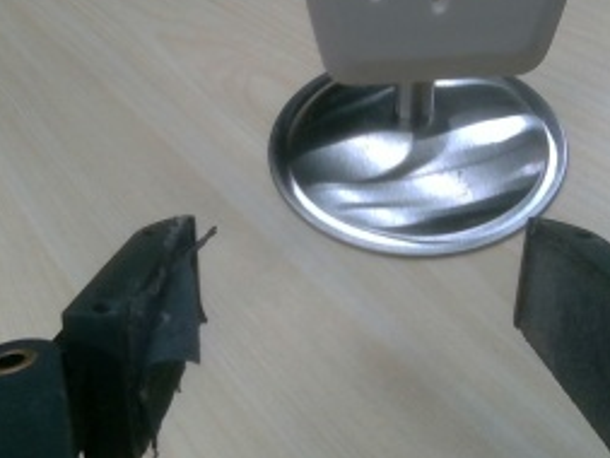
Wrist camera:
Operator: Next: point (565,39) or point (63,47), which is closer to the camera?
Robot: point (565,39)
Operator: Which lies at a shorter distance from the camera: point (432,423) or point (143,20)?
Robot: point (432,423)
Operator: between point (488,398) and point (589,179) which is further from camera
Robot: point (589,179)
Operator: How much is the distance from point (63,47) to point (432,423), in inches? Roughly is fine. Leave out the unit.
Robot: 13
Operator: What is the Euclidean distance between point (143,20) and point (488,398), in inches? Roughly is fine. Leave out the unit.
Robot: 13
Operator: depth from camera for point (162,32)
I need it in inches. Roughly is fine. Leave out the unit.
Robot: 14
Operator: Give me the direct distance from point (162,32) to point (589,179). I need it in inches. Roughly is fine. Leave out the unit.
Robot: 11
